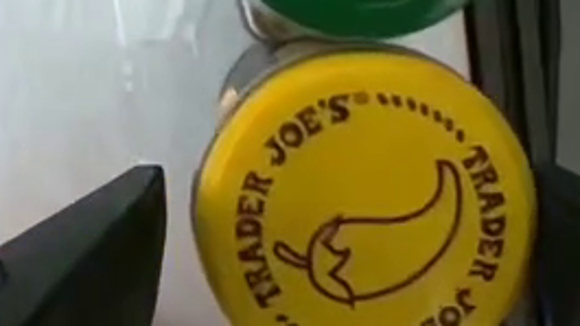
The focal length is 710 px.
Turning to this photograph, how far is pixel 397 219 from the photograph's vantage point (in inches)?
3.80

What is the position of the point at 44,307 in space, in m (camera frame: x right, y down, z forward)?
(-0.022, 0.013, 0.066)

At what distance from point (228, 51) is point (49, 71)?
52mm

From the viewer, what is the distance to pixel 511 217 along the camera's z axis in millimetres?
97

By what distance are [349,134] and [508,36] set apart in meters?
0.13

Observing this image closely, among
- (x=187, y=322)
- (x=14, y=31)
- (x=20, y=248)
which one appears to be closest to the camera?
(x=20, y=248)

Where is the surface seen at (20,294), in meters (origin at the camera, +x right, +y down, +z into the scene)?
(-0.025, 0.012, 0.067)

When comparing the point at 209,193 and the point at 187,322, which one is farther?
the point at 187,322

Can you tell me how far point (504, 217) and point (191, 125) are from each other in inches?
5.06

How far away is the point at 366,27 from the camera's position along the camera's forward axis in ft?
0.32

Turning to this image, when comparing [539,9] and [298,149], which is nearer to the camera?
[298,149]

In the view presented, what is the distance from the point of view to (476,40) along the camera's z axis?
0.21 metres

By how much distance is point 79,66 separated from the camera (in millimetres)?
204

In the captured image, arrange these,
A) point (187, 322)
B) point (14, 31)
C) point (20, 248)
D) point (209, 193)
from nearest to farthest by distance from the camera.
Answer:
point (20, 248)
point (209, 193)
point (14, 31)
point (187, 322)

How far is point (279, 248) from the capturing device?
97 mm

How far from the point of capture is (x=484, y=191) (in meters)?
0.10

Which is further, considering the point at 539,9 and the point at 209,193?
the point at 539,9

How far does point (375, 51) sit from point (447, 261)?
0.03 m

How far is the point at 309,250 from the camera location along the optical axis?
0.10 metres

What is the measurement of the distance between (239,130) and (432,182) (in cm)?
2.7

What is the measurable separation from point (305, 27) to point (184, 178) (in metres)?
0.12

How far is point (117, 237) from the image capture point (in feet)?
0.28

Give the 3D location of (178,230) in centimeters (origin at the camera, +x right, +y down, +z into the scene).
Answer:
(-3.4, 2.0, 21.8)
